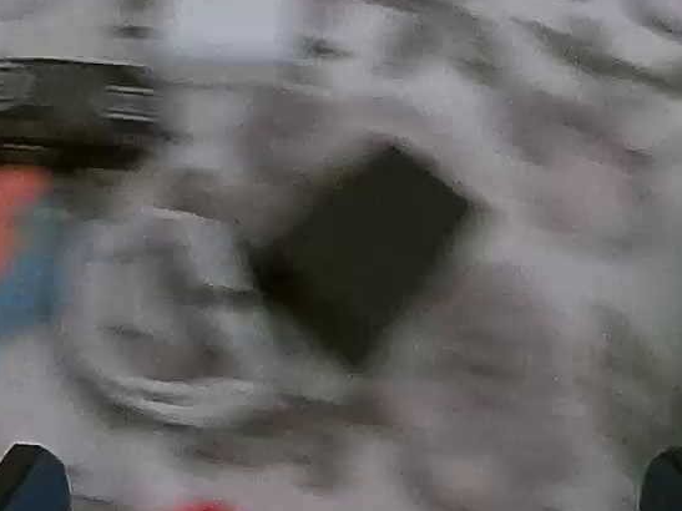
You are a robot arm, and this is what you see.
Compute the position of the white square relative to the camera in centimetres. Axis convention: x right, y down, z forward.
(-3.6, -7.1, 22.2)
